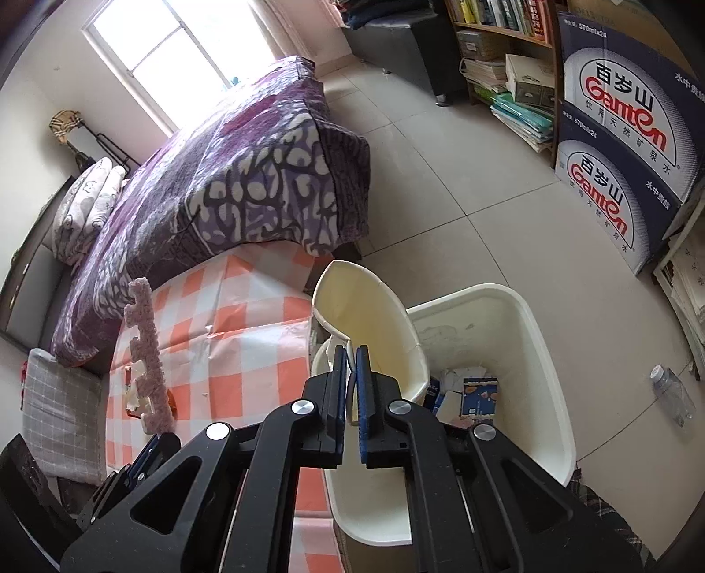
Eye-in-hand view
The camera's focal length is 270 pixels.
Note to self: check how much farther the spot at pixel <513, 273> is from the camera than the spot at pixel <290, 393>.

The spot at pixel <513, 273> sits 22.5 centimeters further back.

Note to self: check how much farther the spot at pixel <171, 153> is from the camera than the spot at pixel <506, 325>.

The spot at pixel <171, 153> sits 62.0 centimeters further back.

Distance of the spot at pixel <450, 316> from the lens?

27.2 centimeters, roughly.

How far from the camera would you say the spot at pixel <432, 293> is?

About 54.7 centimeters from the camera.

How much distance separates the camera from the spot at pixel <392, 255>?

Roughly 62.9 centimeters from the viewpoint.

